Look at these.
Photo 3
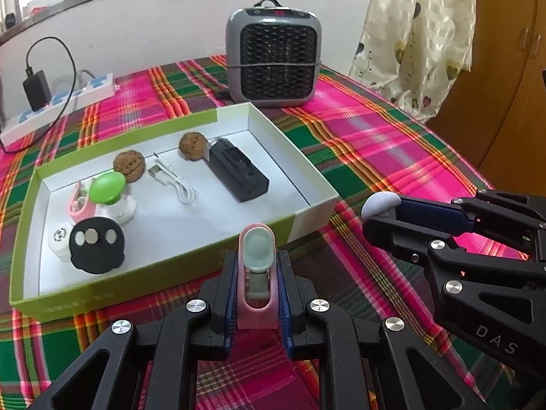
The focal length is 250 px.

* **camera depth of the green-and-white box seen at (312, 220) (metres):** 0.164
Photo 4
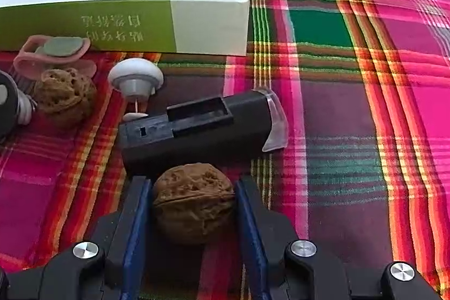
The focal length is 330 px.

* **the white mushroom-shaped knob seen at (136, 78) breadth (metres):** 0.022
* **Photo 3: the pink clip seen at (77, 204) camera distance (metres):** 0.168
